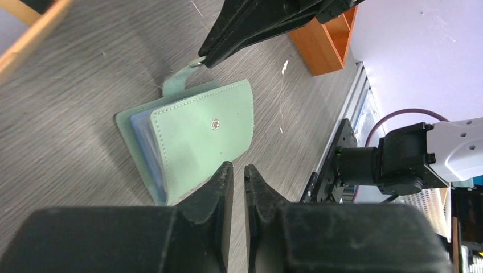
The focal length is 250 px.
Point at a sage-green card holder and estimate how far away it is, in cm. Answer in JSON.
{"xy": [200, 119], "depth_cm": 17.6}
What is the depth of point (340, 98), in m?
0.478
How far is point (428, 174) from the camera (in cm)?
30.7
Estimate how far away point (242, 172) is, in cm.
26.1
